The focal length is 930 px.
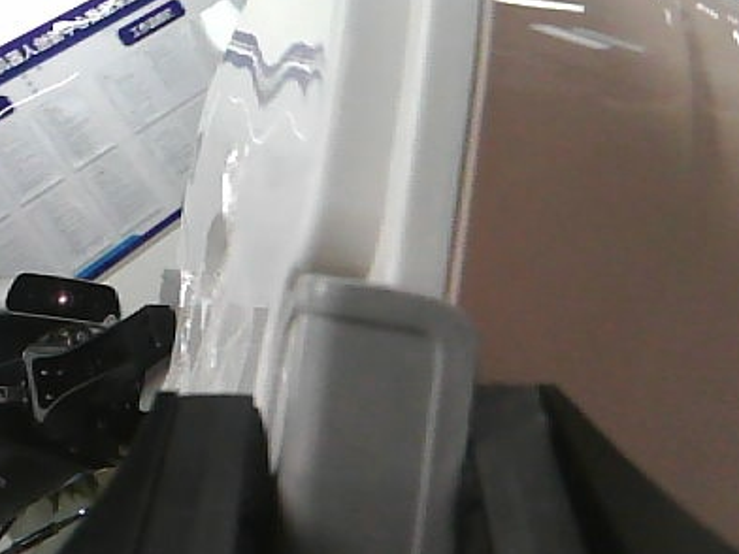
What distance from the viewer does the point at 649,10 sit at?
0.611ft

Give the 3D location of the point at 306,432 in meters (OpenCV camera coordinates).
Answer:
(-0.006, 0.016, 0.097)

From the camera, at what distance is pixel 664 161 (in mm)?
171

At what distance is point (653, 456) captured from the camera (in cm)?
16.6

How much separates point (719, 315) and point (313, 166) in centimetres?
9.2

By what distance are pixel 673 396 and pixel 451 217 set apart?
0.08 meters

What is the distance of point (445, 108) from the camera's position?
11.2cm

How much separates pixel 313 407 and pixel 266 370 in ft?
0.03

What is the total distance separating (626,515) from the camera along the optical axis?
0.282ft

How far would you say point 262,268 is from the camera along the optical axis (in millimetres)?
150

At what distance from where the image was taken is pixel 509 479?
0.307ft

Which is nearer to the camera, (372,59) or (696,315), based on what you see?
(372,59)

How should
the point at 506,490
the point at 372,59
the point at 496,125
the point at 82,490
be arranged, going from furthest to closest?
the point at 82,490 > the point at 496,125 > the point at 372,59 > the point at 506,490

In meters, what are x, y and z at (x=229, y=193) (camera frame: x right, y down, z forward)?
(-0.030, -0.018, 0.198)

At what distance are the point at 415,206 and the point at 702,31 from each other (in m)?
0.11

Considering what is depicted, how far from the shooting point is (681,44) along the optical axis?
183 mm

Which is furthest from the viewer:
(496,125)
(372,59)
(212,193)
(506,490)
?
(212,193)

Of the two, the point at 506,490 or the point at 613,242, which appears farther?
the point at 613,242

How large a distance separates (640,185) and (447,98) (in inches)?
2.69

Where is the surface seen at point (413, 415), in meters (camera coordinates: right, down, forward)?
(0.005, 0.014, 0.098)

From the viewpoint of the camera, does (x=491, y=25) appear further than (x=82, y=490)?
No

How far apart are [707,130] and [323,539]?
0.12m

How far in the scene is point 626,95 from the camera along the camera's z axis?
172 millimetres
